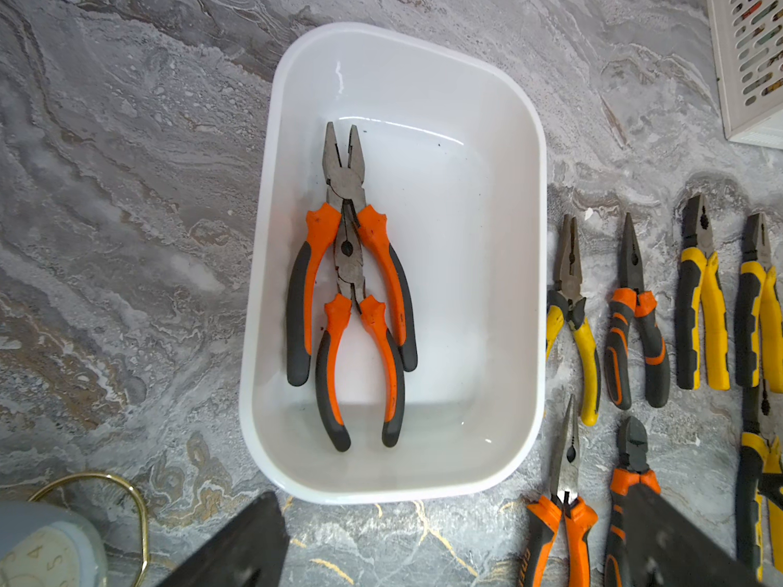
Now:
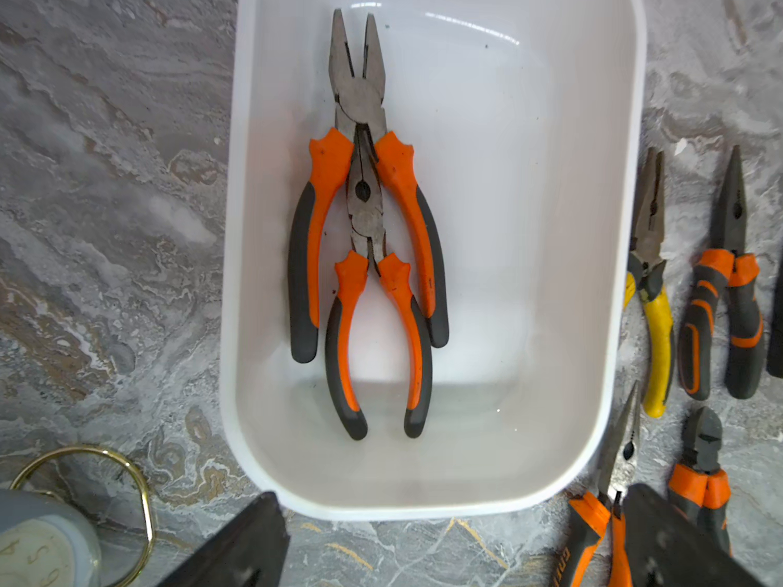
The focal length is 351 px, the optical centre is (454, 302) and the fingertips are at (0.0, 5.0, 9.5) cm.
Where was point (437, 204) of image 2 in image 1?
[406, 258]
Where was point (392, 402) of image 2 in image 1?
[371, 419]
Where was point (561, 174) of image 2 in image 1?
[499, 234]
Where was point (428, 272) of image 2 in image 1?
[400, 310]
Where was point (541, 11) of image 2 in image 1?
[477, 122]
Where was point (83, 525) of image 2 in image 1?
[94, 537]
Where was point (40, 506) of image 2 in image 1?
[64, 513]
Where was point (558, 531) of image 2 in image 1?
[520, 536]
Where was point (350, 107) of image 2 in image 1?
[338, 188]
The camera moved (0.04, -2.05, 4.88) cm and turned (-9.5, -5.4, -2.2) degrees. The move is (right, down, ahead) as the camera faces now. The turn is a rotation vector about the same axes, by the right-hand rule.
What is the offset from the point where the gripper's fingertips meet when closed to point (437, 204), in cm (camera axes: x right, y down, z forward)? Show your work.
In image 1: (406, 258)
Lens distortion: small
With the camera's turn undone = (406, 258) rotated by (9.5, 5.4, 2.2) degrees = (441, 196)
Disparity in y = 196 - 204 = -8 px, too small to triangulate
Depth: about 20.3 cm
Right of the camera: about -1.0 cm
Down from the camera: about -5.3 cm
Offset = (right, down, depth) - fingertips = (-1.0, -5.3, 20.3) - (0.0, 5.0, 9.5) = (-1.0, -10.3, 10.8) cm
Between the fingers? no
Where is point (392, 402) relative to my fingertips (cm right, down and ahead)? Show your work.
In image 1: (371, 419)
Lens distortion: small
With the camera's turn undone = (371, 419) rotated by (9.5, 5.4, 2.2) degrees = (405, 353)
Disparity in y = 353 - 402 = -49 px
Pixels from centre = 353 - 302 = 51 px
Depth = (focal length * move down - pixels from centre * move ahead) / disparity = (351 * (-2.05) - 51 * 4.88) / (-49) = (-719.55 - 248.88) / (-49) = -968.43 / (-49) = 19.8 cm
Right of the camera: about -3.5 cm
Down from the camera: about 5.2 cm
Offset = (right, down, depth) - fingertips = (-3.5, 5.2, 19.8) - (0.0, 5.0, 9.5) = (-3.5, 0.2, 10.3) cm
Between the fingers? no
